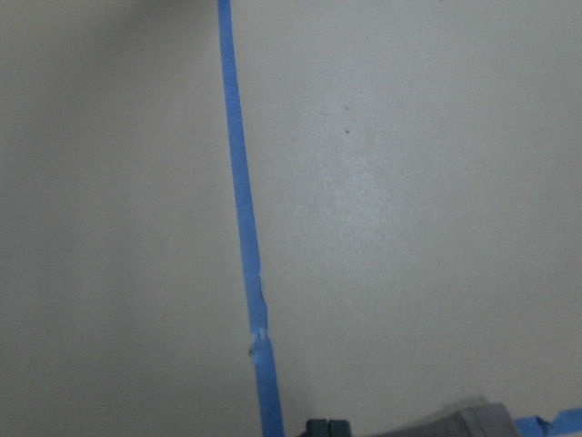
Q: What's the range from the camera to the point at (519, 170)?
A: 10.9 inches
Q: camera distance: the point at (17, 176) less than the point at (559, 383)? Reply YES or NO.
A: NO
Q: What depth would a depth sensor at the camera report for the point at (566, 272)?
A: 9.6 inches
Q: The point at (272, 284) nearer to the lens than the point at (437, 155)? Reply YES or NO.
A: YES
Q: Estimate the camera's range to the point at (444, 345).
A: 8.6 inches
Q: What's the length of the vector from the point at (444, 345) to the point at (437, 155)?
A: 4.9 inches
